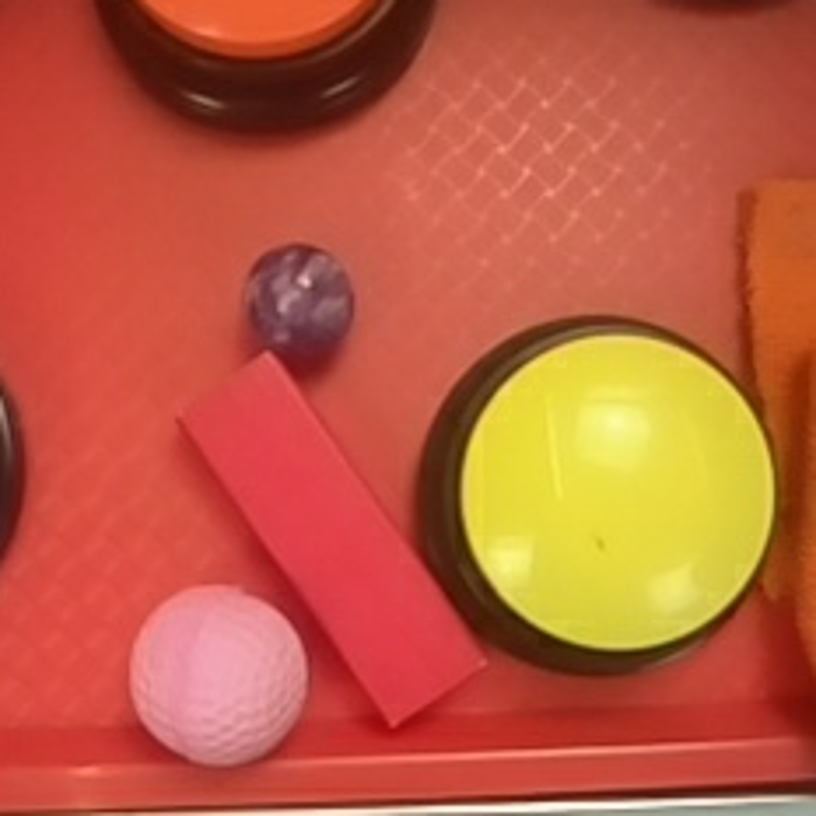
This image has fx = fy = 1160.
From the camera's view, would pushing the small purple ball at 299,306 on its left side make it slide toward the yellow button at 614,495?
yes

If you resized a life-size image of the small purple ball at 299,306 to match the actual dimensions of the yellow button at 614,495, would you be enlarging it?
yes

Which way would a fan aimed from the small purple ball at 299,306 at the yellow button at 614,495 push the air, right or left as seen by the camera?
right

